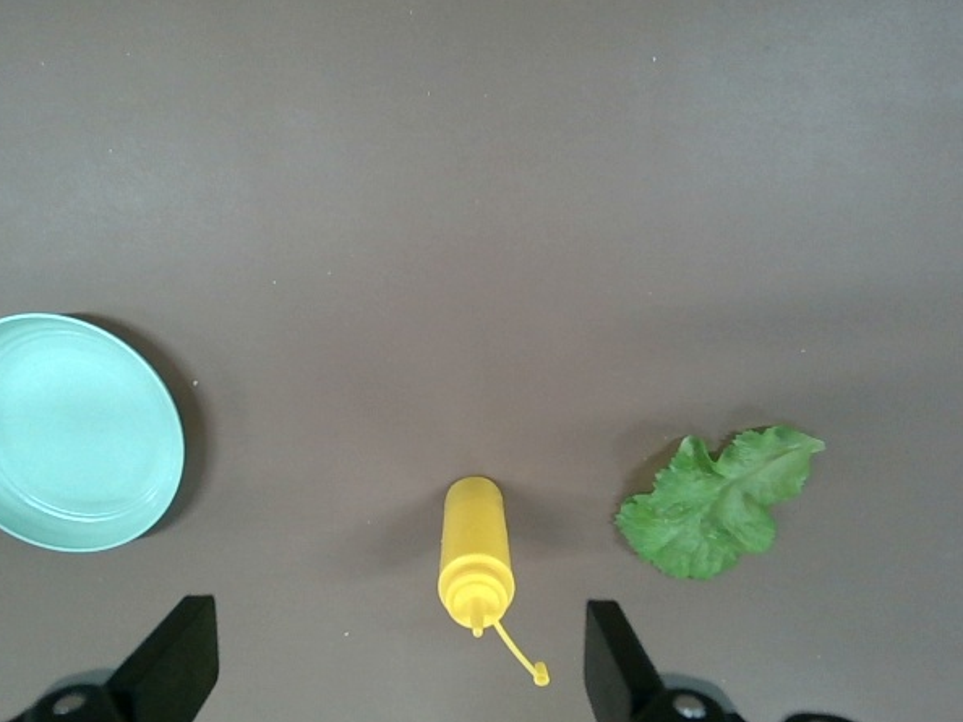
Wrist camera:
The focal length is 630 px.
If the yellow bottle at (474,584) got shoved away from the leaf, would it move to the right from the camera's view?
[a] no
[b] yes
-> a
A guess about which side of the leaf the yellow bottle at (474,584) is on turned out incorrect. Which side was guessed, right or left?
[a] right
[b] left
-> a
